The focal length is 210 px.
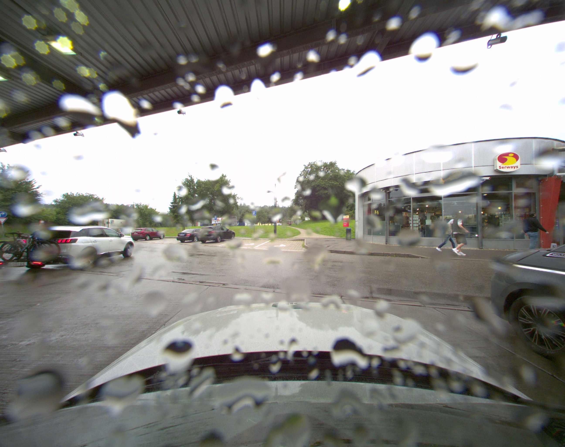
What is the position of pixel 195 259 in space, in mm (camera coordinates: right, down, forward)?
(-4258, 1701, 9856)

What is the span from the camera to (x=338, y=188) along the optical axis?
4955 centimetres

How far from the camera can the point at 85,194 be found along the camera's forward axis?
58676mm

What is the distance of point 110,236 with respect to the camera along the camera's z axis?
9.26 metres

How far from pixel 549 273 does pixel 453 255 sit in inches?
330

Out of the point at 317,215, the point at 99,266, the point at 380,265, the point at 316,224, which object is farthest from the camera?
the point at 317,215

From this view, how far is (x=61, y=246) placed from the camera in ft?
24.1

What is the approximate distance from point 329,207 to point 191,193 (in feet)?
128

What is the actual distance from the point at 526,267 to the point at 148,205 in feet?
306

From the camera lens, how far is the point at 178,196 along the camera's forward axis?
5292 cm

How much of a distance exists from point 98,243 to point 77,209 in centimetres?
6523

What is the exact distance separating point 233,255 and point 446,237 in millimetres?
10586

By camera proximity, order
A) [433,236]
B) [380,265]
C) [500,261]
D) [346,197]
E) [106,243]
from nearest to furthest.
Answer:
[500,261] < [380,265] < [106,243] < [433,236] < [346,197]

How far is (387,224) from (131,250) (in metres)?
15.0

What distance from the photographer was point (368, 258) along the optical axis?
930 cm

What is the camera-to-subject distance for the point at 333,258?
365 inches

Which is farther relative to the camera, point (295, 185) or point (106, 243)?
point (295, 185)

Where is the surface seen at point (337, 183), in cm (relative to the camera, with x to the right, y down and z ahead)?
(978, -738, 4040)

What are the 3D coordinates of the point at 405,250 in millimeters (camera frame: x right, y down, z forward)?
(5827, 1347, 10311)

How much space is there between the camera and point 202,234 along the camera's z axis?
65.2ft

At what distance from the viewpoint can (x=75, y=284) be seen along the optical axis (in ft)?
18.2

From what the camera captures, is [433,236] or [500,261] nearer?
[500,261]
